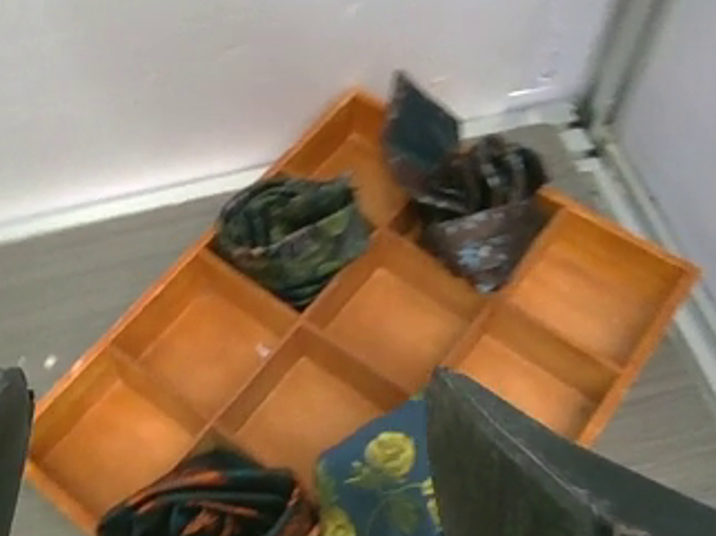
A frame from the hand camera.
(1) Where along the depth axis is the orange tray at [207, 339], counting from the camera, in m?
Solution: Relative to the camera, the orange tray at [207, 339] sits at a depth of 0.562 metres.
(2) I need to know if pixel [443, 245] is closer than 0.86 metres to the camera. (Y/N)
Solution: Y
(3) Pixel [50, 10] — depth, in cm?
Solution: In this image, the depth of pixel [50, 10] is roughly 49.7 centimetres.
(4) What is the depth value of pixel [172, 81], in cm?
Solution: From the lens, pixel [172, 81] is about 57.0 centimetres away.
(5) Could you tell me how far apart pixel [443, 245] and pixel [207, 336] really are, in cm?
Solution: distance from pixel [443, 245] to pixel [207, 336] is roughly 16.2 centimetres
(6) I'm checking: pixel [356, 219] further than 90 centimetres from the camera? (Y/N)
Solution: N
